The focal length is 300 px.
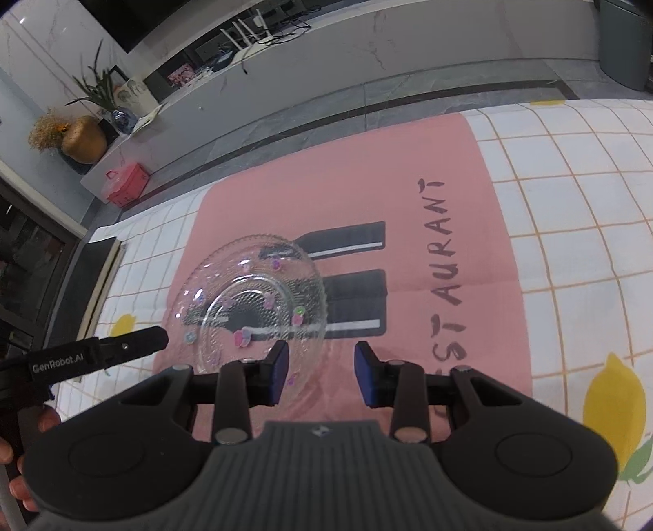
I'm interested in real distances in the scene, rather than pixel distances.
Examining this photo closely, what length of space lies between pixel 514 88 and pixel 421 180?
98.6 centimetres

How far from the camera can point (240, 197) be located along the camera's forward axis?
307 mm

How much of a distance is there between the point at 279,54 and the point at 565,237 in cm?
125.2

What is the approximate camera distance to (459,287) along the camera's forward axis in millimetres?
169

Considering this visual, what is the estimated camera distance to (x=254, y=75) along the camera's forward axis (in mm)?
1083

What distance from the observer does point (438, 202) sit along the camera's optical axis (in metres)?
0.20

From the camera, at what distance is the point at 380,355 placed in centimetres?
17.2

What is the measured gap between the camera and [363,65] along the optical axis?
1.01 meters

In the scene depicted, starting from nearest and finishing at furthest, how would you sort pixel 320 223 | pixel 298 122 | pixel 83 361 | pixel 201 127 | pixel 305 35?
pixel 83 361 → pixel 320 223 → pixel 305 35 → pixel 298 122 → pixel 201 127

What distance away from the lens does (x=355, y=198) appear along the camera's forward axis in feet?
0.78

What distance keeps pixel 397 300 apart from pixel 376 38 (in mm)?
1176

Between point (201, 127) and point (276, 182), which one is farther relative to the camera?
point (201, 127)

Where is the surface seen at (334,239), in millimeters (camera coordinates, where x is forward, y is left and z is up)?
(226, -10, 27)

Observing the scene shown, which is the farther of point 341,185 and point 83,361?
point 341,185

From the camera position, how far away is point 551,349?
12.8 cm

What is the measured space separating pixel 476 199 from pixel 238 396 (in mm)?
194

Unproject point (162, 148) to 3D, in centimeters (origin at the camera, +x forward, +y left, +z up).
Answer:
(145.3, 89.4, 71.3)

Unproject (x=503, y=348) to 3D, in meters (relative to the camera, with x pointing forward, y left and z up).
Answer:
(0.142, -0.099, -0.040)

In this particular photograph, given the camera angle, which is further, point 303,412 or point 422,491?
point 303,412

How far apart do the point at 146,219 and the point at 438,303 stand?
1.357 ft

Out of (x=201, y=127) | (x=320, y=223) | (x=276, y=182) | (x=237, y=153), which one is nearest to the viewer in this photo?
(x=320, y=223)

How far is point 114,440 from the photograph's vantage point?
0.151 feet

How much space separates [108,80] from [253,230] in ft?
6.02
